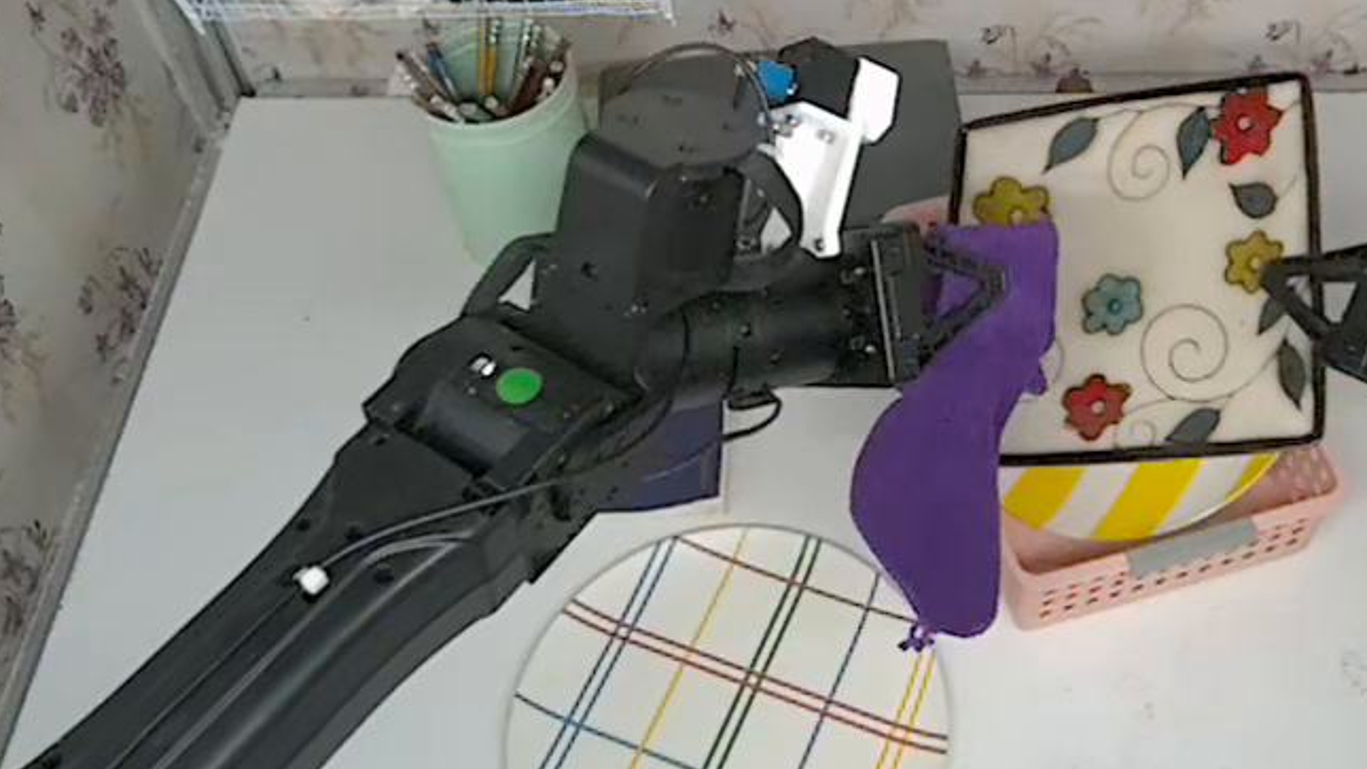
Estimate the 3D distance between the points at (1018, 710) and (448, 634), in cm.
48.0
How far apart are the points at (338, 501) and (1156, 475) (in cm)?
56.2
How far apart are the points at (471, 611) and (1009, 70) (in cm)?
82.6
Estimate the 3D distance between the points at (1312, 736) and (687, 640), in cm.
37.1
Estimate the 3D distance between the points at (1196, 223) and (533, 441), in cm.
44.8
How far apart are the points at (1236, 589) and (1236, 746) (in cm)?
9.3
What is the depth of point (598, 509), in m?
0.539
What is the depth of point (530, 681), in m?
0.907
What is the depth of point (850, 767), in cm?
88.0
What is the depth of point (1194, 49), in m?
1.245
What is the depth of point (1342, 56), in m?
1.262
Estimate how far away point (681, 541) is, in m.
0.965
